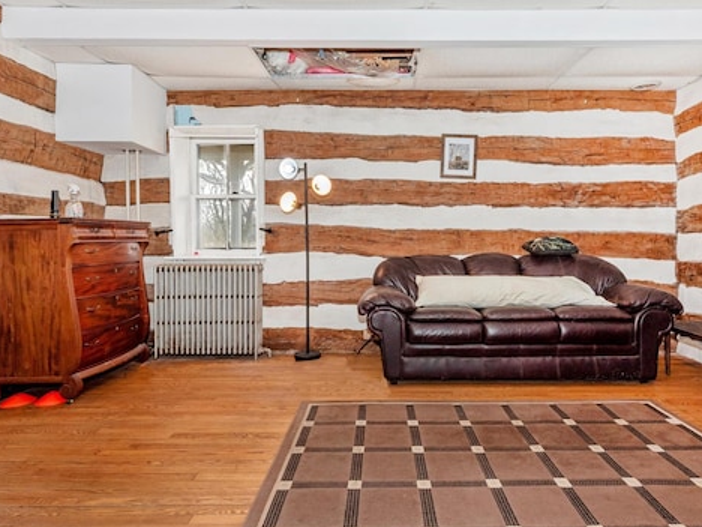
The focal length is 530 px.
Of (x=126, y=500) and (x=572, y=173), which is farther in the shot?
(x=572, y=173)

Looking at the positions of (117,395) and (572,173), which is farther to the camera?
(572,173)

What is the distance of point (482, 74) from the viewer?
436 cm

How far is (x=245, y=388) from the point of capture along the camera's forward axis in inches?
149

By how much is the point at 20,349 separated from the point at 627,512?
3487mm

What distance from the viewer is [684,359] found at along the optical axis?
441 centimetres

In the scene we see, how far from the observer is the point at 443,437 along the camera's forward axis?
2.74m

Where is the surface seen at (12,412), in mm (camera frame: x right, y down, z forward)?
(-2012, 886, 3365)

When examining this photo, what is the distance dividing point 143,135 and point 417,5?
2.52 m

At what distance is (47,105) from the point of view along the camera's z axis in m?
4.17

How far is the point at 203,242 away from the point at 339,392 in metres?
2.32

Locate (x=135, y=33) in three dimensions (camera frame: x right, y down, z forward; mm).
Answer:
(-1382, -1486, 3519)

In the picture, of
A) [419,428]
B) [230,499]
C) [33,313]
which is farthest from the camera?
[33,313]

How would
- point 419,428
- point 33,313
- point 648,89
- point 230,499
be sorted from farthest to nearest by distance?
point 648,89 → point 33,313 → point 419,428 → point 230,499

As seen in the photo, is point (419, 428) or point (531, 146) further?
point (531, 146)

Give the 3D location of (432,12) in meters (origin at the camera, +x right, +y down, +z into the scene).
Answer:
(0.54, -1.63, 3.38)

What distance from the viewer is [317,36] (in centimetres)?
344

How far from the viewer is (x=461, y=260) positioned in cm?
463

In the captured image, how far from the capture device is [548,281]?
406 cm

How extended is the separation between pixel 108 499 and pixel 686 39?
413cm

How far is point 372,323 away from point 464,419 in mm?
1052

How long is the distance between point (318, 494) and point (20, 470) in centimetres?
140

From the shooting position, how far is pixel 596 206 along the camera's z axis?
478cm
